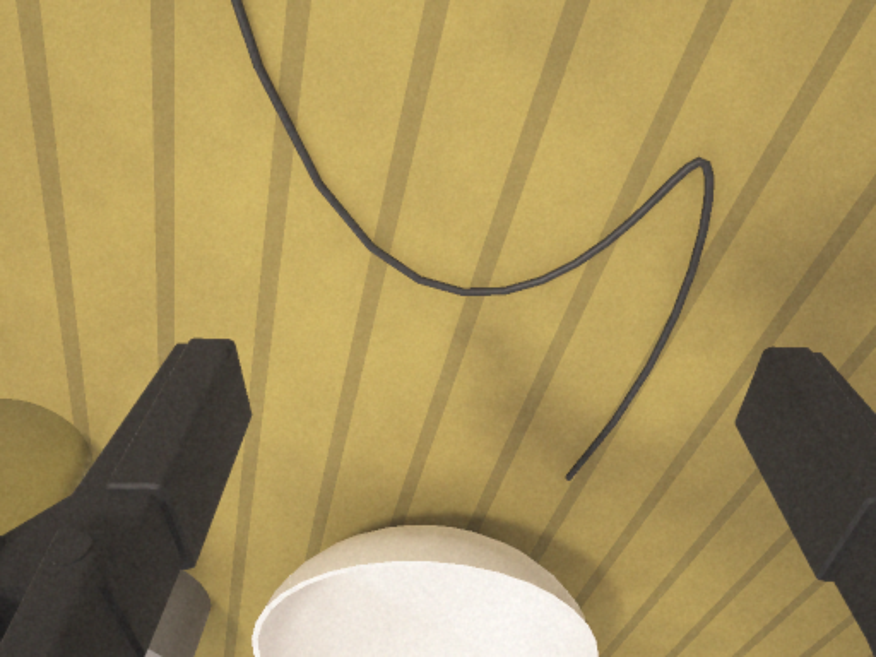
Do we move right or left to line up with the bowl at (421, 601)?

Left.

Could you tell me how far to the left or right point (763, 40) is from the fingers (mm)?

Around 89 millimetres right.

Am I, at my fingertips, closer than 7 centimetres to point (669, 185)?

No.

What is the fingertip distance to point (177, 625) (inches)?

The fingertips are 12.8 inches from point (177, 625).

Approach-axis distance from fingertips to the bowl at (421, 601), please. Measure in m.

Roughly 0.116 metres ahead of the tips.

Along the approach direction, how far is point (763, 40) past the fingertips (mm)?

Roughly 119 millimetres ahead of the tips.

